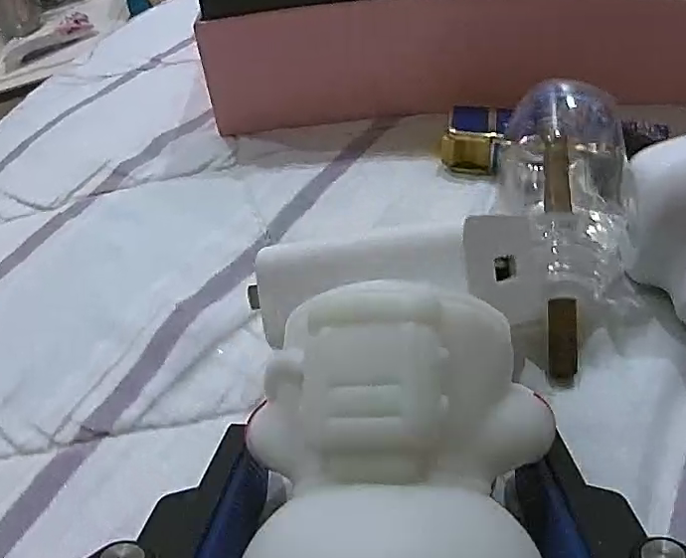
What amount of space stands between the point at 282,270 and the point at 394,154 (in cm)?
10.3

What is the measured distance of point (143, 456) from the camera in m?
0.128

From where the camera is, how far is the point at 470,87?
0.215 m

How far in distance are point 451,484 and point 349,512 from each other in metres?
0.017

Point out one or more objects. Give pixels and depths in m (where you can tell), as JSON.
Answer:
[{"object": "white charger", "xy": [361, 264], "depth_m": 0.106}, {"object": "clear bottle", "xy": [575, 184]}]

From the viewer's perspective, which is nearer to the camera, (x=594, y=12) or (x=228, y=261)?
(x=228, y=261)

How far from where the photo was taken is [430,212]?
17.8cm

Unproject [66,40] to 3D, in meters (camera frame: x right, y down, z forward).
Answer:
(-0.537, -0.454, 1.028)

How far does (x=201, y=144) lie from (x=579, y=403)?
0.516 ft

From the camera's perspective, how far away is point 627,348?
0.136m

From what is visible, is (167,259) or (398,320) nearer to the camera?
(398,320)

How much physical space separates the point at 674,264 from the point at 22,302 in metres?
0.178

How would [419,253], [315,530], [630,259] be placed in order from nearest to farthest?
[315,530] < [419,253] < [630,259]

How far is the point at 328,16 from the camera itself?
193 mm

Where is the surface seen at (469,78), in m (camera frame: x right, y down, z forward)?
(0.046, -0.073, 0.212)

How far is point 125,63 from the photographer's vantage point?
278 mm

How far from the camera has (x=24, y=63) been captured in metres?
1.016

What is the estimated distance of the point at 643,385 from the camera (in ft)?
0.420
